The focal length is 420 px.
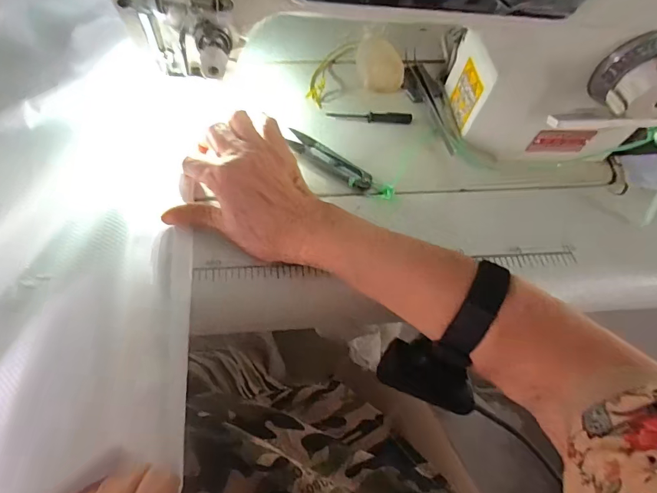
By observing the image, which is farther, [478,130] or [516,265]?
[478,130]

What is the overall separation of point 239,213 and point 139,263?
0.083m

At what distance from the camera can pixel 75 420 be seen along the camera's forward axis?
227 millimetres

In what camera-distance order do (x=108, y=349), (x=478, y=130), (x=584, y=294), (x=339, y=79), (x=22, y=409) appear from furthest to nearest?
(x=339, y=79) → (x=478, y=130) → (x=584, y=294) → (x=108, y=349) → (x=22, y=409)

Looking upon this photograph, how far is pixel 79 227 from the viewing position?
0.318 m

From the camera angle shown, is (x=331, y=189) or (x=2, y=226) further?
(x=331, y=189)

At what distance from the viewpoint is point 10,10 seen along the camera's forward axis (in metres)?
0.393

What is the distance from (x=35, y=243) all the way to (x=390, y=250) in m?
0.257

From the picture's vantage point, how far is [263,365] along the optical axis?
749 mm

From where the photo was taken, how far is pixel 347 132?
402 mm

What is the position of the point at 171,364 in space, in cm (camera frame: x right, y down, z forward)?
(-10.9, 8.1, 28.0)

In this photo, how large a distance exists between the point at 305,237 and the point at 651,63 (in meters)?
0.267

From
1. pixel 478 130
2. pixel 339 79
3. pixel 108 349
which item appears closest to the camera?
pixel 108 349

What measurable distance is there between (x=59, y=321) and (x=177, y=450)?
11.3cm

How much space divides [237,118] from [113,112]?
11.4 centimetres

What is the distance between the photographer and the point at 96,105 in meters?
0.339

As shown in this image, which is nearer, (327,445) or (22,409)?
(22,409)

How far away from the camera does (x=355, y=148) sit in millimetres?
393

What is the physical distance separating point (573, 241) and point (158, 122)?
0.373m

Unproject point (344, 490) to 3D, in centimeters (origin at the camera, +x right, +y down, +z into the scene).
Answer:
(1.3, 21.9, 37.8)

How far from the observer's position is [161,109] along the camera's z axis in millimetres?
370

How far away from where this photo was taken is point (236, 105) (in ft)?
1.290

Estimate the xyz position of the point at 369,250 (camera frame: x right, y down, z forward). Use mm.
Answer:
(28, 3, 295)
